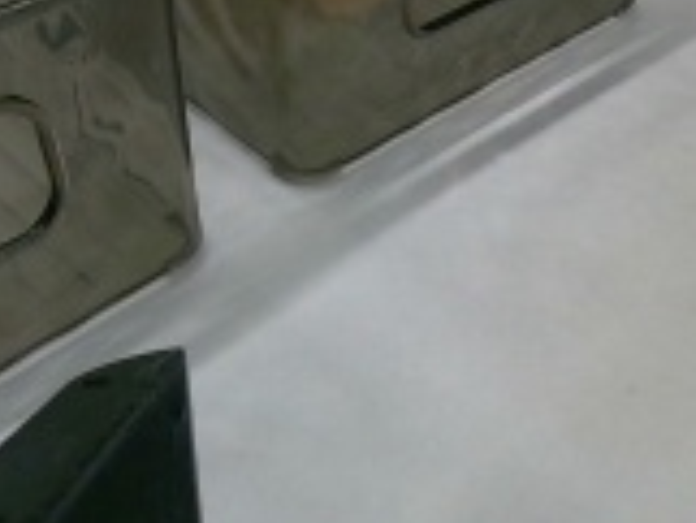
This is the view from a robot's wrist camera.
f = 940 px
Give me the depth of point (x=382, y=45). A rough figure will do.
233mm
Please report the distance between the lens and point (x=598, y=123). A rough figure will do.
269mm
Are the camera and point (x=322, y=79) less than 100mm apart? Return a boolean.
false
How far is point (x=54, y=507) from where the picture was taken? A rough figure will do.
71mm
